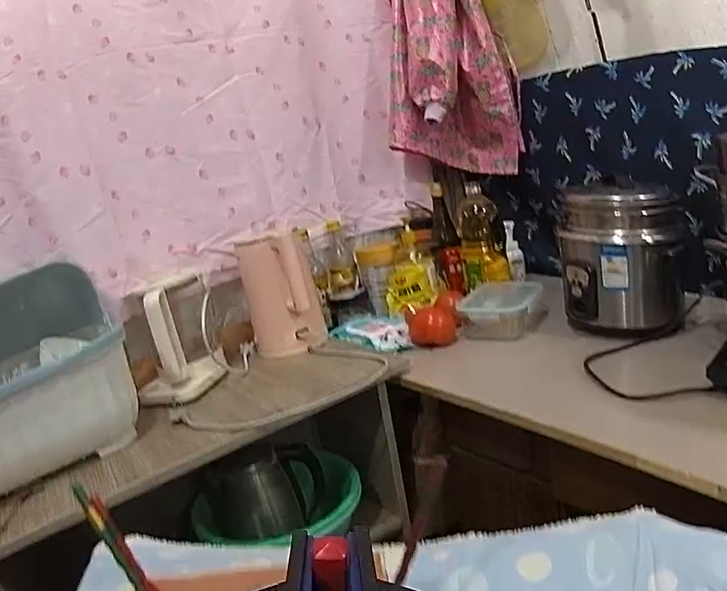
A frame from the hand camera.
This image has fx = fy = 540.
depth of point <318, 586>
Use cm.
9.9
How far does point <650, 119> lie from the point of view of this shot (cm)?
99.3
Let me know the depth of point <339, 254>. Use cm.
130.5
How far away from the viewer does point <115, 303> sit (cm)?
99.0
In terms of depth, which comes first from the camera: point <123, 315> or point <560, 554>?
point <560, 554>
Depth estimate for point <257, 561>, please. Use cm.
53.9
